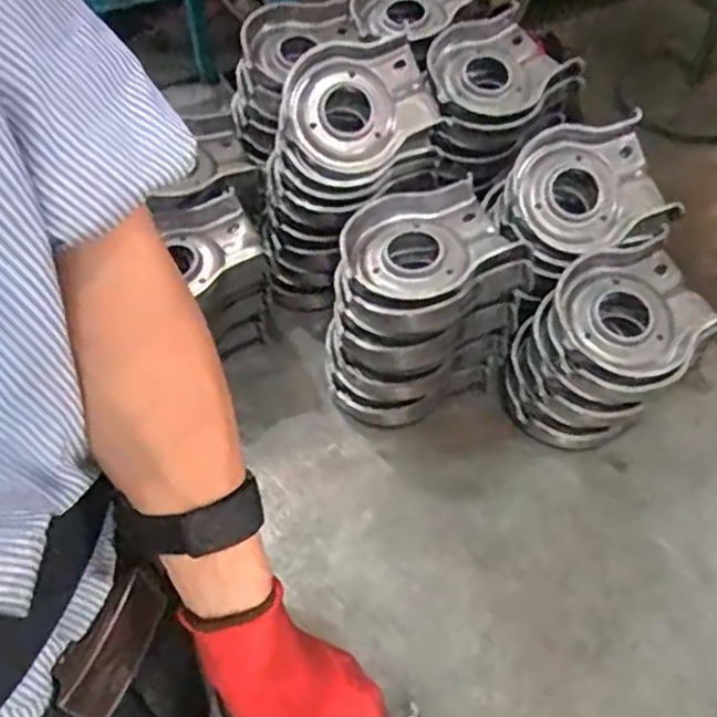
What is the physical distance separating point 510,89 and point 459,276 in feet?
0.703

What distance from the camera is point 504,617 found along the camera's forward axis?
48.9 centimetres

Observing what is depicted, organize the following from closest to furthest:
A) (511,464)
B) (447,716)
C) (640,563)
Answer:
(447,716) → (640,563) → (511,464)

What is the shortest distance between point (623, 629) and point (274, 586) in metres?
0.264

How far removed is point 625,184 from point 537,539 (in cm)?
29.5

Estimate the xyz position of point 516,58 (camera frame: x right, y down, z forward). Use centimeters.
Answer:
(14.4, -27.4, 65.4)

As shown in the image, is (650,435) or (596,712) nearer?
(596,712)

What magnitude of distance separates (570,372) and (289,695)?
0.300 meters

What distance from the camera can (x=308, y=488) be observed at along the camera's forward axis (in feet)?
1.803

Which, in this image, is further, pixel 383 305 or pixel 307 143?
pixel 307 143

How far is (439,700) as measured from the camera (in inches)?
17.91

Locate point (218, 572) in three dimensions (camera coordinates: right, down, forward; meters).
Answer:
(-0.066, 0.101, 0.339)

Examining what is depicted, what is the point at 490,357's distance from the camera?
0.585 meters

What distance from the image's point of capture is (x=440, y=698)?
45.6 centimetres

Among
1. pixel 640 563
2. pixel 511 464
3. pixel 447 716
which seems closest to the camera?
pixel 447 716

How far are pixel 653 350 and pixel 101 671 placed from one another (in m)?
0.415

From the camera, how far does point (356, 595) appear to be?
1.646 feet

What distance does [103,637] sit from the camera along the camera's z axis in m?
0.342

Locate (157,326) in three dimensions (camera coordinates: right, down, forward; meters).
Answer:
(-0.088, -0.014, 0.313)

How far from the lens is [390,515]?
53.9 centimetres

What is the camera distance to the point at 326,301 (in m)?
0.695

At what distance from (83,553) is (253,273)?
0.897 feet

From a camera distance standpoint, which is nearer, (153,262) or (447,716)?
(153,262)
